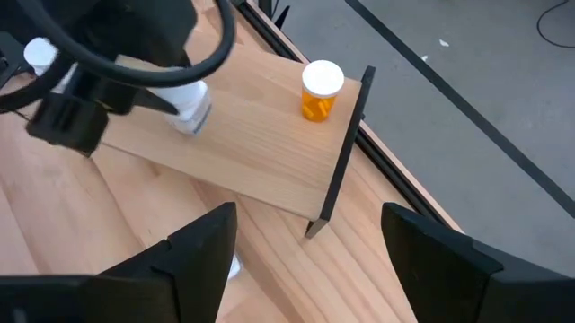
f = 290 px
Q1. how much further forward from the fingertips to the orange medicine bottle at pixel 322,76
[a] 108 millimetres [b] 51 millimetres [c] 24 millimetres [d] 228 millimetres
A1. d

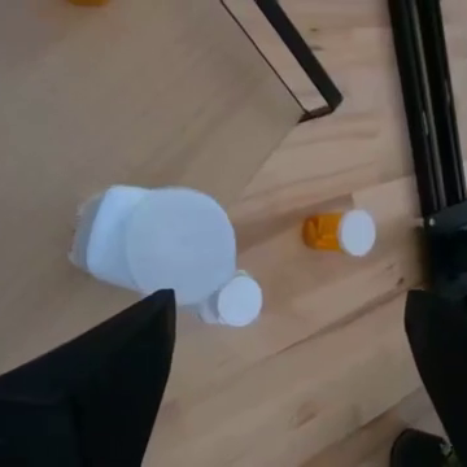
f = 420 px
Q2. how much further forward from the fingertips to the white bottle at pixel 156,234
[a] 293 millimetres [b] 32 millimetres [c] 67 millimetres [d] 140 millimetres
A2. b

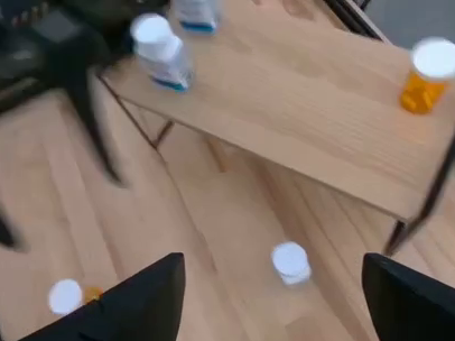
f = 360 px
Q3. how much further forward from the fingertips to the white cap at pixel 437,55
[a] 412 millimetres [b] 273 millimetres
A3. b

